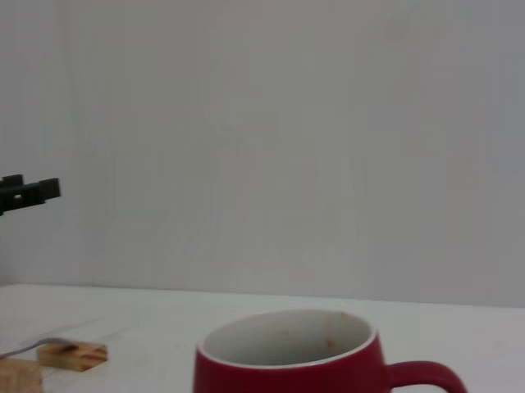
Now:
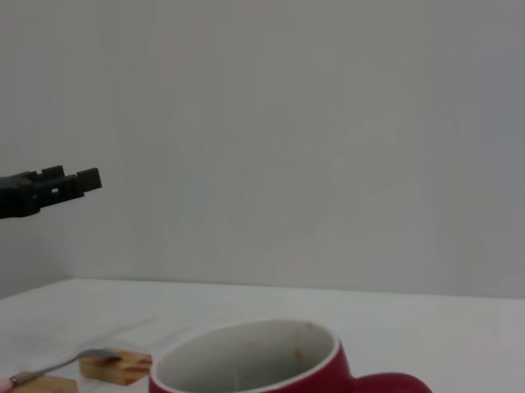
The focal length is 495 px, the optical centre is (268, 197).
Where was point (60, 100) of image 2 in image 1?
[12, 112]
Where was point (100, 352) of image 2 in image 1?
[59, 340]
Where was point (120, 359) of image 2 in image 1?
[77, 347]
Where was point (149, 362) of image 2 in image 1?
[104, 351]
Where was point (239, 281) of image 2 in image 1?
[184, 286]
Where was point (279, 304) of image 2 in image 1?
[221, 304]
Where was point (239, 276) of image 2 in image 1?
[183, 281]
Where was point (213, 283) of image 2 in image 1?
[159, 288]
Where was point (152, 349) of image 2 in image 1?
[104, 342]
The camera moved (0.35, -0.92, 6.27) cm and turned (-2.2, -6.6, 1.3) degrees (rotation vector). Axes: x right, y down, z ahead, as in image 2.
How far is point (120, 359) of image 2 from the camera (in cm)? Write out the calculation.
Match in image 1: (77, 347)
Lens distortion: small
Without the rotation = (77, 347) rotated by (2.2, 6.6, -1.3) degrees = (145, 325)
Shift in y = 325 - 359 = -34 px
Pixels from centre = 325 - 197 = 128 px
Depth = (focal length · move down - pixels from centre · move ahead) / shift = (495 · (-0.92) - 128 · 6.27) / (-34) = (-455.4 - 802.56) / (-34) = -1257.96 / (-34) = 37.0 cm
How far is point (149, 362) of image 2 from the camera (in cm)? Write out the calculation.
Match in image 1: (104, 351)
Lens distortion: small
Without the rotation = (104, 351) rotated by (2.2, 6.6, -1.3) degrees = (170, 329)
Shift in y = 329 - 362 = -33 px
Pixels from centre = 329 - 197 = 132 px
Depth = (focal length · move down - pixels from centre · move ahead) / shift = (495 · (-0.92) - 132 · 6.27) / (-33) = (-455.4 - 827.64) / (-33) = -1283.04 / (-33) = 38.9 cm
